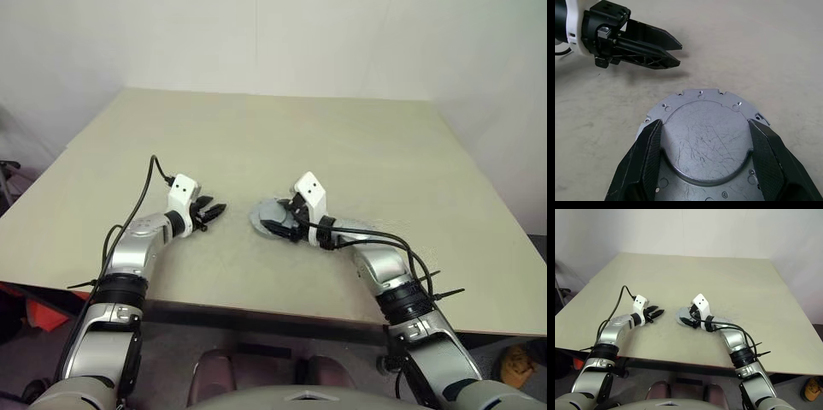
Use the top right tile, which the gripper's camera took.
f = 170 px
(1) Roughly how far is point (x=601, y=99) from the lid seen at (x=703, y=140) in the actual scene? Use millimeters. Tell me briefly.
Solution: Taking depth into account, point (x=601, y=99) and the lid seen at (x=703, y=140) are 163 mm apart.
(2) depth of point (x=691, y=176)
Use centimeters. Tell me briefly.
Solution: From the lens, point (x=691, y=176) is about 8.7 cm away.
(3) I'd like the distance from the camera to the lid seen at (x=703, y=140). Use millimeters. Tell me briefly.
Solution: The z-distance from the camera to the lid seen at (x=703, y=140) is 100 mm.
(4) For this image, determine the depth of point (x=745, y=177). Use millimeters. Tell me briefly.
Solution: The distance from the camera to point (x=745, y=177) is 88 mm.
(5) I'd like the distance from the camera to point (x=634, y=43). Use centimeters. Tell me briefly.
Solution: Looking through the camera, point (x=634, y=43) is about 16.9 cm away.
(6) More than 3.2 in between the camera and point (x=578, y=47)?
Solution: Yes.
